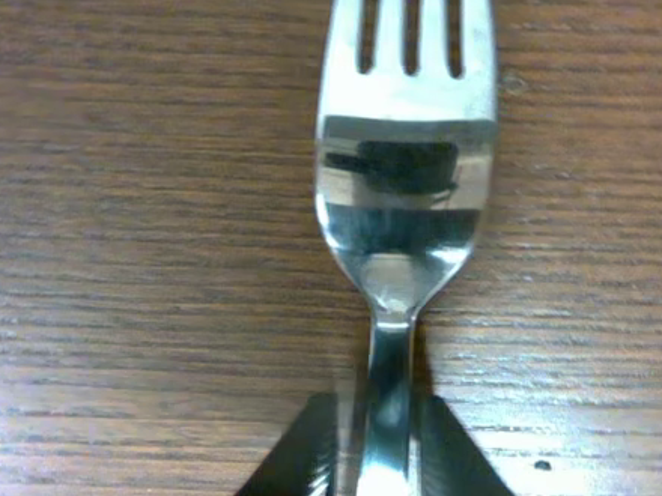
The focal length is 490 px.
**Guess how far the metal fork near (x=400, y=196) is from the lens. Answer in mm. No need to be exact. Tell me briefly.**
78 mm from the camera.

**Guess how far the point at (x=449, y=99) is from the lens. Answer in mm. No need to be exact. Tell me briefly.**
77 mm from the camera.

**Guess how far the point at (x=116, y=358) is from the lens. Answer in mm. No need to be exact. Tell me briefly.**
100 mm from the camera.

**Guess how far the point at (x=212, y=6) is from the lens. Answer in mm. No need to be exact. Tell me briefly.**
85 mm from the camera.

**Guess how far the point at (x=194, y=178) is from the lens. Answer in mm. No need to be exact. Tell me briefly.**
91 mm from the camera.

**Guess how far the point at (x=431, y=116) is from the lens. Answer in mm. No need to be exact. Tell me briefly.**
77 mm from the camera.

